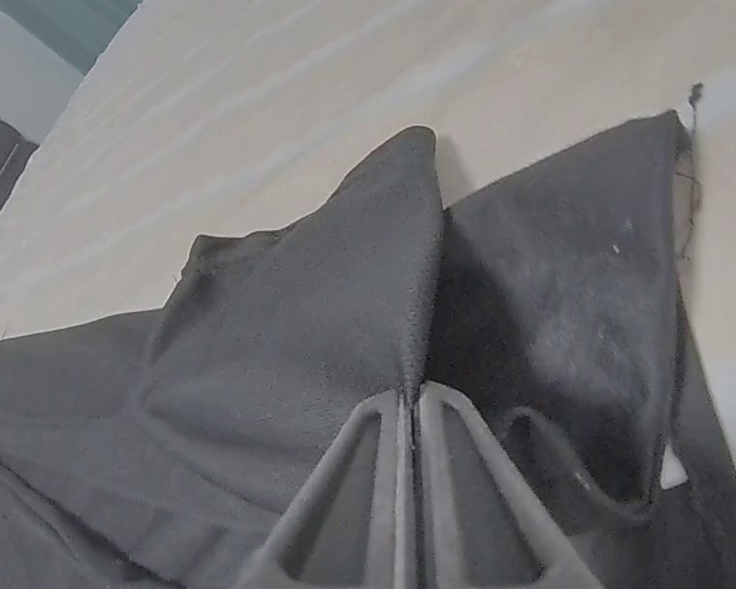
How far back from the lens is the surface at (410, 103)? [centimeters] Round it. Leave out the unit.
21
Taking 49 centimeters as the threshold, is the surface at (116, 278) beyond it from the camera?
no
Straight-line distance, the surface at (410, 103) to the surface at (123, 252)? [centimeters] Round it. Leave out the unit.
25
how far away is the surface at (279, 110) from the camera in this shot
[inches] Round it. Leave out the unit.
11
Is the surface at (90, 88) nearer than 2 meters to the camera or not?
yes
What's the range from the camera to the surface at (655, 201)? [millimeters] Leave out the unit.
106
